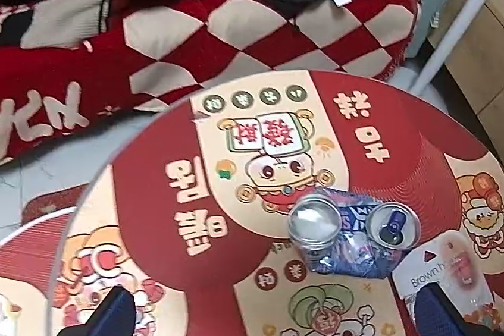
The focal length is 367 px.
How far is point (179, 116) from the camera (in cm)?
37.8
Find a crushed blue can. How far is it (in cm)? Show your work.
Position in the image: (350, 233)
Endpoints: (287, 224), (414, 247)
Size in the image = sqrt((414 - 287)^2 + (247 - 224)^2) = 129 px
True size: about 12.3 cm
Depth = focal length * true size / size in the image = 367 * 12.3 / 129 = 35.0 cm
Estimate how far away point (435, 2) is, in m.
0.761
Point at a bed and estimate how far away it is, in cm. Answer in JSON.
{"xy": [96, 75], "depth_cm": 60.8}
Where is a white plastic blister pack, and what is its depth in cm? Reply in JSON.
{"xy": [454, 274], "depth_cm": 34.6}
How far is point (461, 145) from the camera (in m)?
0.435
